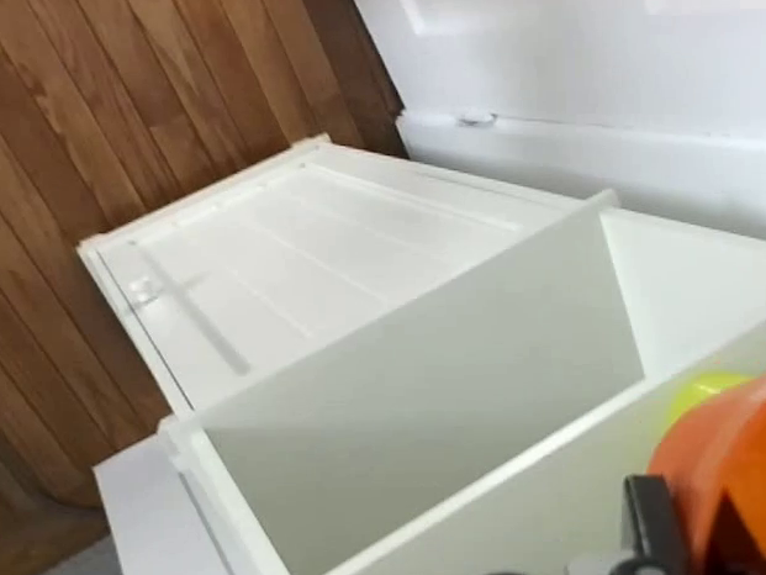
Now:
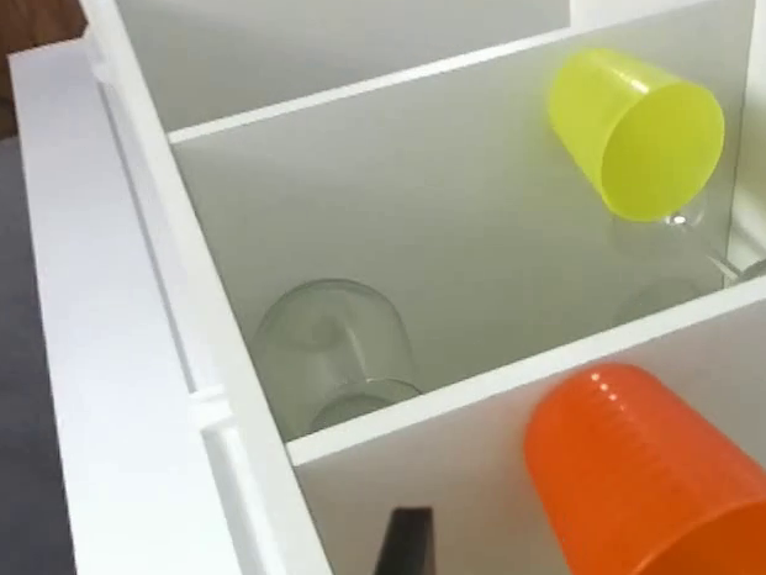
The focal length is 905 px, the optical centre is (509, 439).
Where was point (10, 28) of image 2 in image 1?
[92, 444]
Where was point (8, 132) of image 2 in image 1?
[100, 534]
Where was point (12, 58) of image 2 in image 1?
[97, 469]
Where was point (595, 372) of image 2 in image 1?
out of view
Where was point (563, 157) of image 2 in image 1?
hidden
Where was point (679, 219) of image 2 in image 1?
out of view
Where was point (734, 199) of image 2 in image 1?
out of view
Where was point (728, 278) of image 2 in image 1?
out of view
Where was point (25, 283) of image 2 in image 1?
out of view
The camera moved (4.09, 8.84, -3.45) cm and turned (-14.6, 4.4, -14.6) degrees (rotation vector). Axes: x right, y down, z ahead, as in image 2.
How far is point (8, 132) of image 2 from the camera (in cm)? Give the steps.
In image 1: (100, 534)
Lens distortion: small
Without the rotation = (100, 534) rotated by (14.6, -4.4, 14.6) degrees = (22, 181)
Shift in y = 181 - 132 = 49 px
Pixels from centre = 181 - 439 = -258 px
Depth = (focal length * move down - pixels from centre * move ahead) / shift = (905 * 8.84 - (-258) * (-3.45)) / 49 = (8000.2 - 890.1) / 49 = 7110.1 / 49 = 145.1 cm
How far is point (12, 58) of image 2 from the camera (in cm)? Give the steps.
In image 1: (97, 469)
Lens distortion: small
Without the rotation = (97, 469) rotated by (14.6, -4.4, 14.6) degrees = (28, 109)
Shift in y = 109 - 58 = 51 px
Pixels from centre = 109 - 439 = -330 px
Depth = (focal length * move down - pixels from centre * move ahead) / shift = (905 * 8.84 - (-330) * (-3.45)) / 51 = (8000.2 - 1138.5) / 51 = 6861.7 / 51 = 134.5 cm
